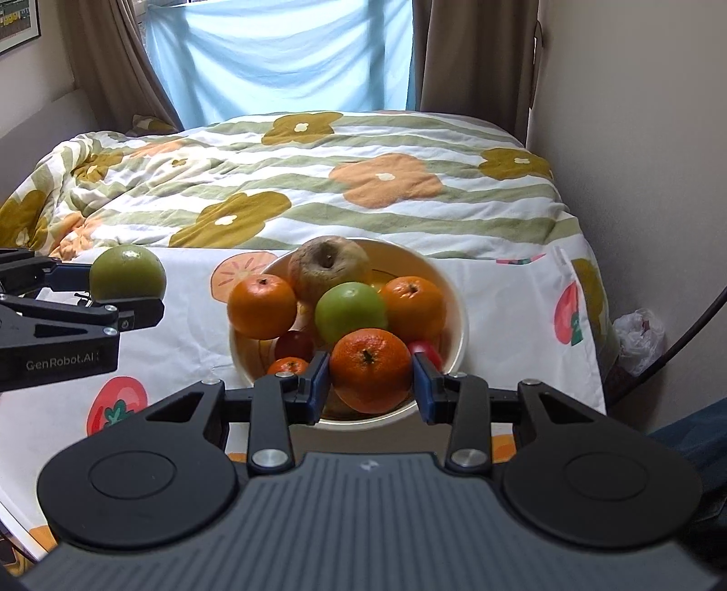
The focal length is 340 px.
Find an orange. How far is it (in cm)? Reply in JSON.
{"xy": [370, 371], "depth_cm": 12.4}
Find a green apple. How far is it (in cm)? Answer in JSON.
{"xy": [350, 312], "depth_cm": 23.3}
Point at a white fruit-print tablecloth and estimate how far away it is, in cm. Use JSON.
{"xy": [509, 309], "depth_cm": 32.0}
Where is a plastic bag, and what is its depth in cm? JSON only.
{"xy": [639, 341], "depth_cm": 56.6}
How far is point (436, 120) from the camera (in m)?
1.085
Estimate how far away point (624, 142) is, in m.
0.648
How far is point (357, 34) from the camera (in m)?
1.212
